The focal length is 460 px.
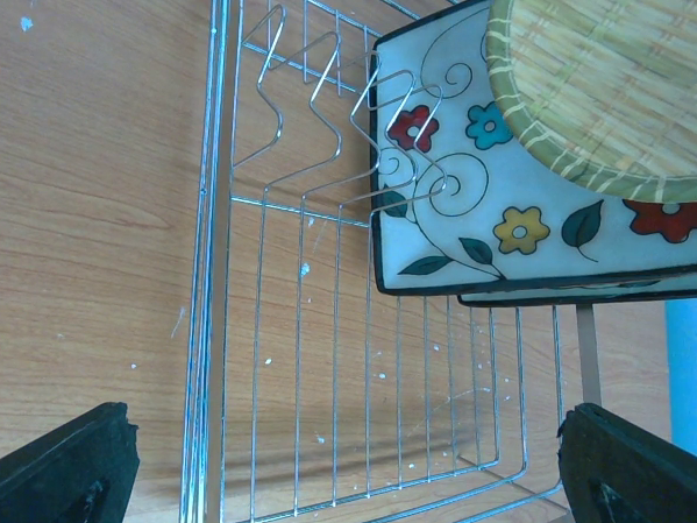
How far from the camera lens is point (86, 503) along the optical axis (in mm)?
80

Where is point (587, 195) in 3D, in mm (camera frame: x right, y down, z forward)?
(147, -41, 280)

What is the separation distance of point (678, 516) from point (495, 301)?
0.32m

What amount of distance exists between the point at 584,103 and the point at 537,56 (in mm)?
36

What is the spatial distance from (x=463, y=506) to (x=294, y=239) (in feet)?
0.93

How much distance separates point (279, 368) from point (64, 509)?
0.806 ft

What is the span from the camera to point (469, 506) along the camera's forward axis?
407mm

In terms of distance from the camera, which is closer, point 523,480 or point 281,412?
point 281,412

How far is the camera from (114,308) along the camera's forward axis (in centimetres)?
25.7

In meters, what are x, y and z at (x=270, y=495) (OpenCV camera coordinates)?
(-0.052, 0.155, 0.297)

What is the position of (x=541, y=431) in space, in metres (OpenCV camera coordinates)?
(0.209, 0.184, 0.490)

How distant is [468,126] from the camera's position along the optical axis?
32.7 cm

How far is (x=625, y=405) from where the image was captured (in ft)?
2.02

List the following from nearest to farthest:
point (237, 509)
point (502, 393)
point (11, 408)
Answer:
point (11, 408)
point (237, 509)
point (502, 393)

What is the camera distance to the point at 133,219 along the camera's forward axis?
0.27 meters

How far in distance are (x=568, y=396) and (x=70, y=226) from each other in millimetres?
531

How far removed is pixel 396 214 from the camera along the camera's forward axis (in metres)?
0.34

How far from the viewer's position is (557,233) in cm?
28.3

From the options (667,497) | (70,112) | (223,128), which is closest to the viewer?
(667,497)

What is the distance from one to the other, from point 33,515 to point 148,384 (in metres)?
0.21

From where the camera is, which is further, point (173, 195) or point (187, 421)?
point (173, 195)

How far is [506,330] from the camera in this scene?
0.48m
